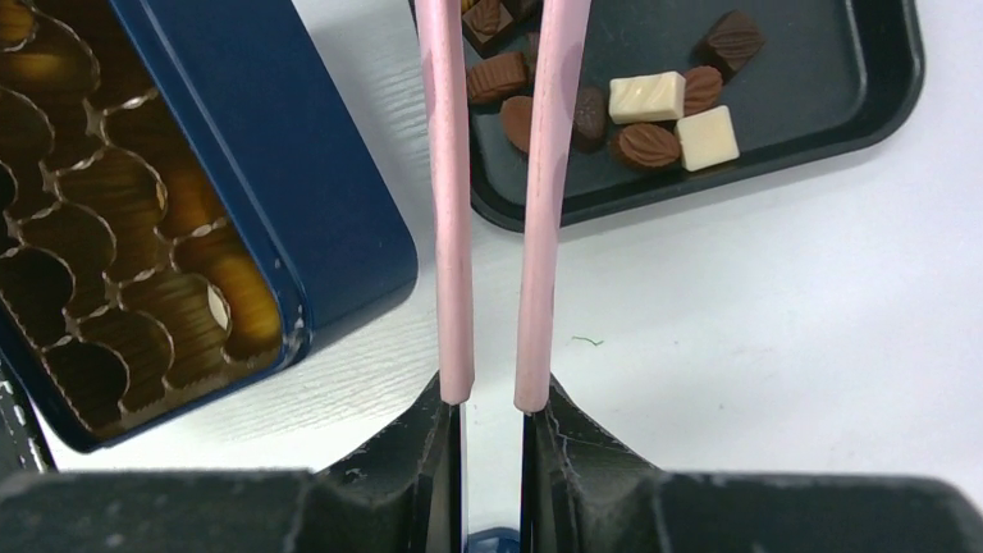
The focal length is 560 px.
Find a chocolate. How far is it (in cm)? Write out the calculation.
Pixel: (497, 80)
Edges: (489, 58), (503, 98)
Apparent size = sqrt((503 - 489)**2 + (98 - 58)**2) = 42 px
Real size ~ 2.0 cm
Distance = focal length * real size / apparent size = 560 * 2.0 / 42 = 26.7 cm
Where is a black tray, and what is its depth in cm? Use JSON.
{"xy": [821, 96], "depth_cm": 29.6}
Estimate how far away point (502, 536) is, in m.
0.312
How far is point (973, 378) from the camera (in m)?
0.309
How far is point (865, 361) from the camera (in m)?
0.307
